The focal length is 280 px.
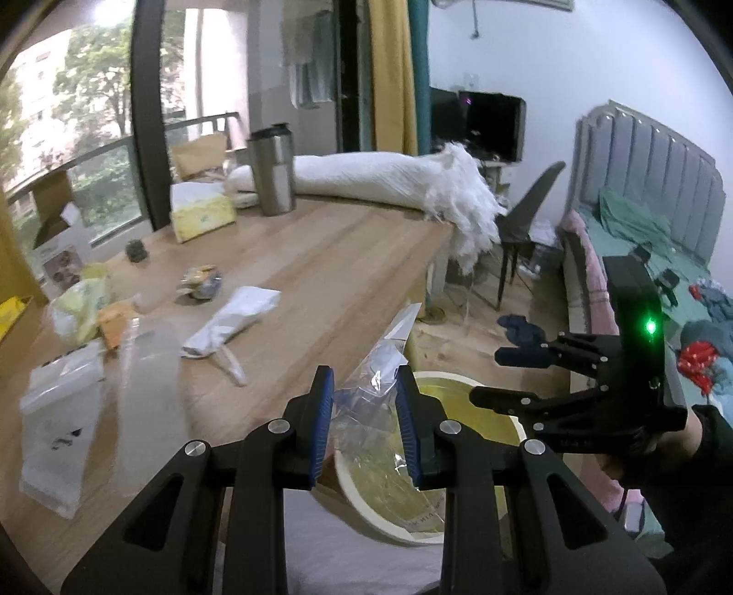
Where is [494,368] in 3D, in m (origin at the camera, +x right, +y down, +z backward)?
(0.540, 0.284, -1.054)

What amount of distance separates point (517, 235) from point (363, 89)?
36.79 inches

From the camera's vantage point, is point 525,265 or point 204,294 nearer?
point 204,294

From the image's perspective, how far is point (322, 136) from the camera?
1807 millimetres

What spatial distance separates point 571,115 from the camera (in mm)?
1199

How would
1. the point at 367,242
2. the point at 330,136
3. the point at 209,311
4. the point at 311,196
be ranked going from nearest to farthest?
the point at 209,311 → the point at 367,242 → the point at 311,196 → the point at 330,136

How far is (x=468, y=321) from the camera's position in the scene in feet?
4.29

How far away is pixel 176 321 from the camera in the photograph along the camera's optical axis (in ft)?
0.84

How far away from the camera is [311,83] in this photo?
144.6cm

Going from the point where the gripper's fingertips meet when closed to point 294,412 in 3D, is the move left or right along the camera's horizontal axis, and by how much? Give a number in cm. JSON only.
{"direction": "left", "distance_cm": 2.3}

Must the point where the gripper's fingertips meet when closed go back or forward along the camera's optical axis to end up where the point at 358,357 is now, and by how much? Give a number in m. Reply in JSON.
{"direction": "forward", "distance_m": 0.088}

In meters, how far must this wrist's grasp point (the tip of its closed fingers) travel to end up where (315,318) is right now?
0.14

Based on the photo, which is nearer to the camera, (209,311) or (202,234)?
(209,311)

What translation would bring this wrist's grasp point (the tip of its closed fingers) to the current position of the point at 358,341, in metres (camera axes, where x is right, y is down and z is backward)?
(-0.004, 0.000, -0.104)

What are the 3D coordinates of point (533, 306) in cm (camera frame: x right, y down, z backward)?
(95.6, 4.0, -138.4)

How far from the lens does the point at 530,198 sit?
101.5 cm

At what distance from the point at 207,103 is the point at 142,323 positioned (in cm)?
274.1

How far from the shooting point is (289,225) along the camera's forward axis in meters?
0.45

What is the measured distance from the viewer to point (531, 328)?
1.21 m

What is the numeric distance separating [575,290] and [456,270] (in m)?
0.74

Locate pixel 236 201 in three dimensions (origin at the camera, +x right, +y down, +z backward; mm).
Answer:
(-275, -213, -545)

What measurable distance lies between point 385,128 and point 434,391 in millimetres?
914

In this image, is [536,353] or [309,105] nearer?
[536,353]

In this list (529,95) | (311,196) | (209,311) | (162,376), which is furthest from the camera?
(529,95)

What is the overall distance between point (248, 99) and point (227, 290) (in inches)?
88.89

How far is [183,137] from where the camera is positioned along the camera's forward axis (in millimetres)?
1680

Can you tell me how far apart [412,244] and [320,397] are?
12.28 inches
